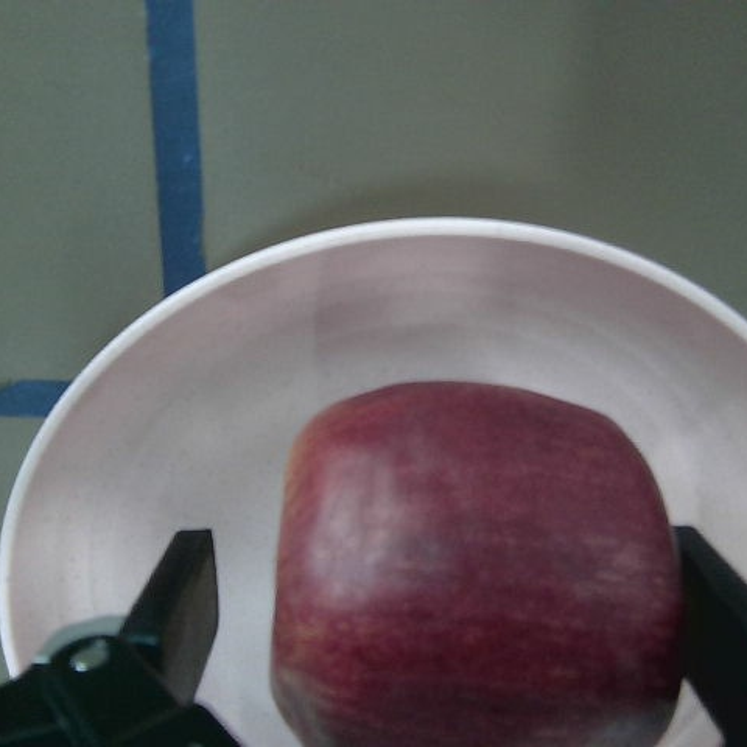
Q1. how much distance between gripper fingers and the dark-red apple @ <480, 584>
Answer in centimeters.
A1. Something like 5.6 cm.

